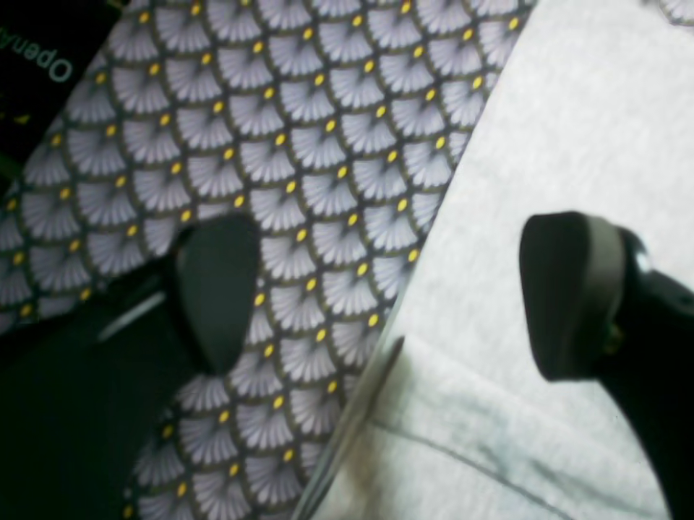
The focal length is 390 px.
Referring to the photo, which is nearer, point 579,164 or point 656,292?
point 656,292

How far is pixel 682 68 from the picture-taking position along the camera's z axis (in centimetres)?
19.9

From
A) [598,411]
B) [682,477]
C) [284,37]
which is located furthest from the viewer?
[284,37]

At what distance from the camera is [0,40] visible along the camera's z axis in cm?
74.7

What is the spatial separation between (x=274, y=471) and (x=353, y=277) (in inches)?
4.22

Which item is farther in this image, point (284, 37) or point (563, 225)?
point (284, 37)

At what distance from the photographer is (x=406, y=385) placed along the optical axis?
0.202 meters

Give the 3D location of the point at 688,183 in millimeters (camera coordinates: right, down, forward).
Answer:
(185, -42, 192)

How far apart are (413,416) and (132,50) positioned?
25.1 centimetres

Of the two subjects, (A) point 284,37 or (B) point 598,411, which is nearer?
(B) point 598,411

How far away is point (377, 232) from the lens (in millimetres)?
208

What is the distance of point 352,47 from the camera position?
0.220 m

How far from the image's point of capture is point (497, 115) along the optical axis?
0.682 feet

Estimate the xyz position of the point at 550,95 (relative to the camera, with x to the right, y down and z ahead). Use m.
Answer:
(0.113, -0.091, 0.206)

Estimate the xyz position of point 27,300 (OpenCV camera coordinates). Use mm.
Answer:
(-167, 21, 226)

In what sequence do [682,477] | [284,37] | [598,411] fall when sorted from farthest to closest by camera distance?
1. [284,37]
2. [598,411]
3. [682,477]

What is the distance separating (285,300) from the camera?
0.211m

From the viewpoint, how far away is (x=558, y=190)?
20.0 centimetres

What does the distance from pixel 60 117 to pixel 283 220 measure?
5.32 inches

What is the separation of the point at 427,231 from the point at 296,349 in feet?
0.304

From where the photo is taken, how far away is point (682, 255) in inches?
7.43

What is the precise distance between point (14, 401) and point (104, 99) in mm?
224

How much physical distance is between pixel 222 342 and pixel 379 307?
12.7 cm
